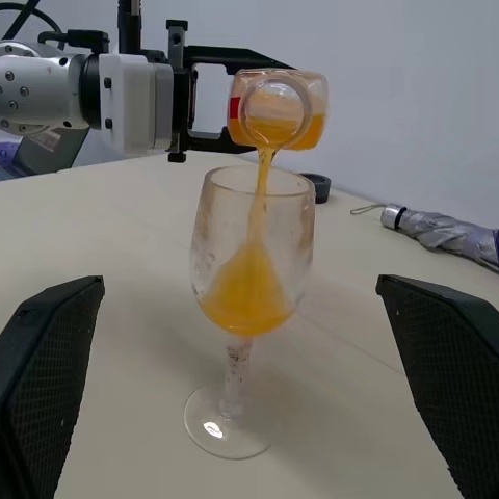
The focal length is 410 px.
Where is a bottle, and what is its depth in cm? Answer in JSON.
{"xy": [278, 106], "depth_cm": 21.0}
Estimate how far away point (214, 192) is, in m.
0.21
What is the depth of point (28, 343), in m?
0.07
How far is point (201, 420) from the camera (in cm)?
28.7
